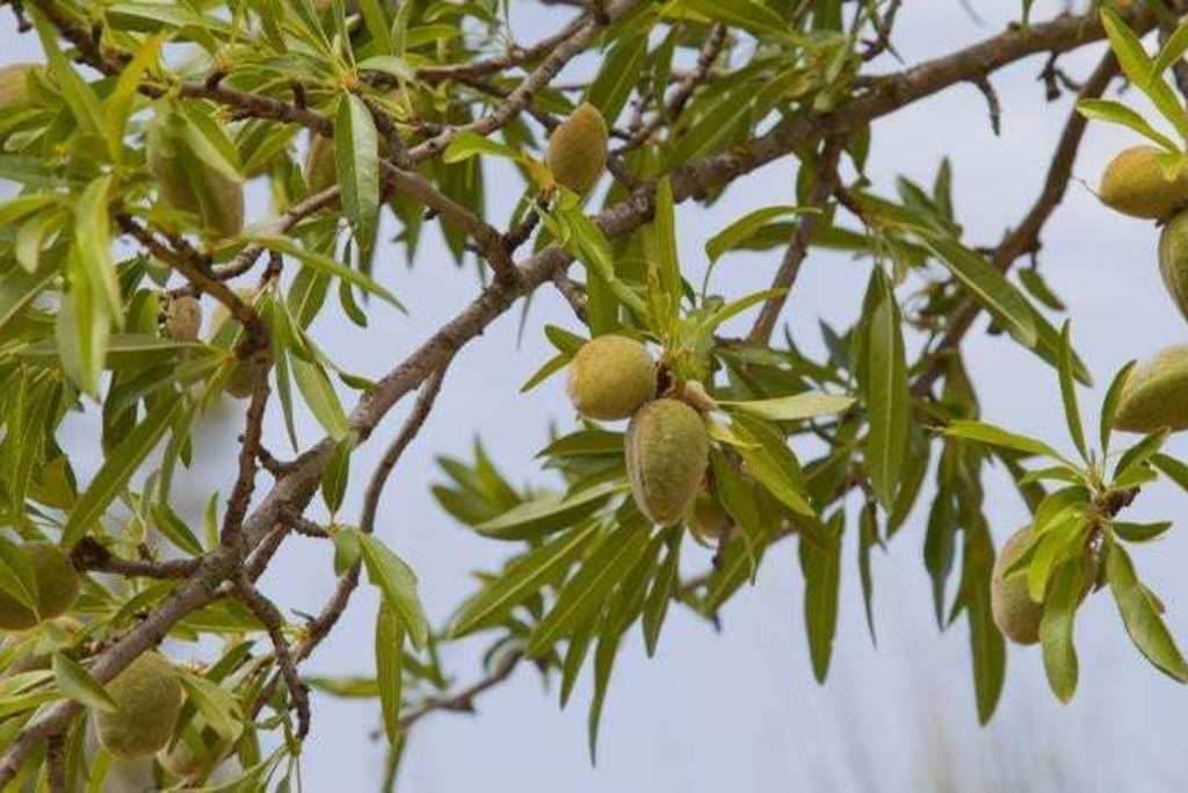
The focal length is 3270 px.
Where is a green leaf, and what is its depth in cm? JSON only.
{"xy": [886, 394], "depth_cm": 111.5}
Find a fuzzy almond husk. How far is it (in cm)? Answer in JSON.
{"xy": [665, 458], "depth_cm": 89.5}
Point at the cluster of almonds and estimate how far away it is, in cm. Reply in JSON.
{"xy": [649, 431], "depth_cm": 89.8}
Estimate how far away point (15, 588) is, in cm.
92.5
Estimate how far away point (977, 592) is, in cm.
130.9
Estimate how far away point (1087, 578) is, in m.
0.945
